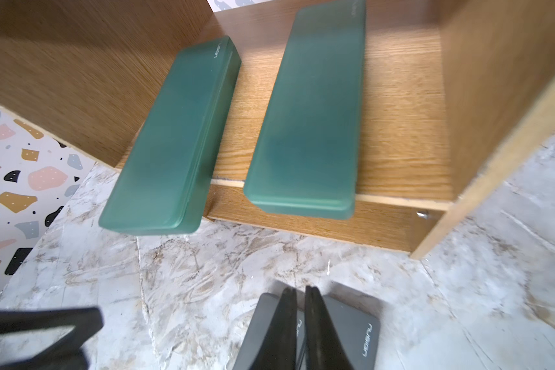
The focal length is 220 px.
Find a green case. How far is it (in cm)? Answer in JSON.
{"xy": [157, 199], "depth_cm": 15.4}
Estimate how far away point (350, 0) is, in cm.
20.0
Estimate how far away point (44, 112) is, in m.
0.176
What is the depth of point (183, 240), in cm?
36.9
